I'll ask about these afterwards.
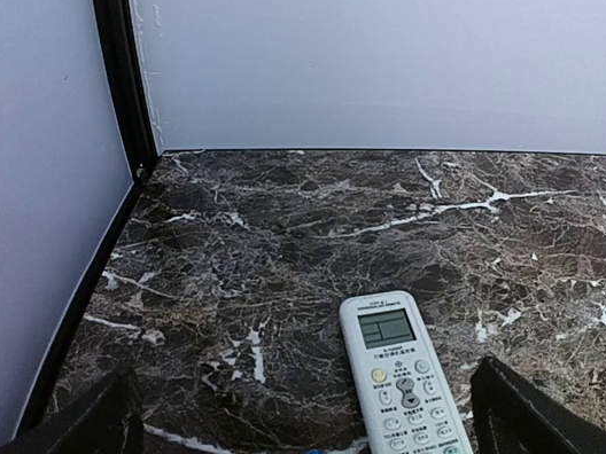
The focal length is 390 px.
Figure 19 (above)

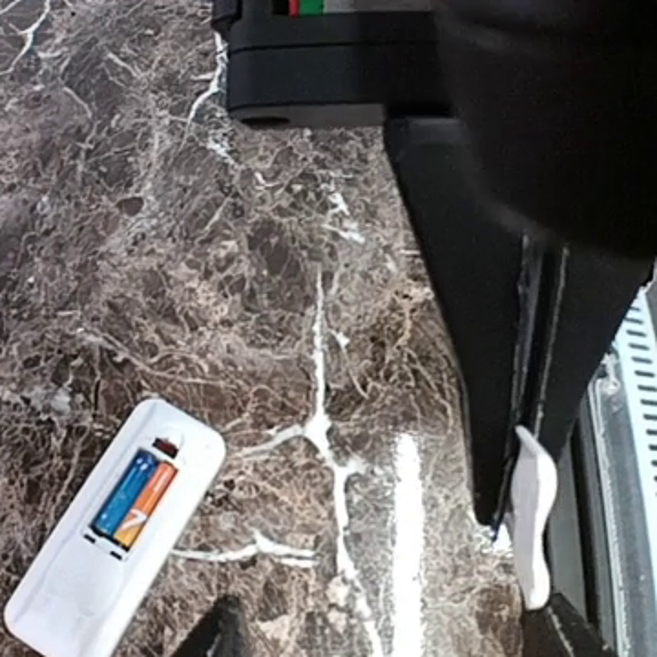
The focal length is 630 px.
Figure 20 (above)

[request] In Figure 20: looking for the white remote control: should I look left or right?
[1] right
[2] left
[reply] 2
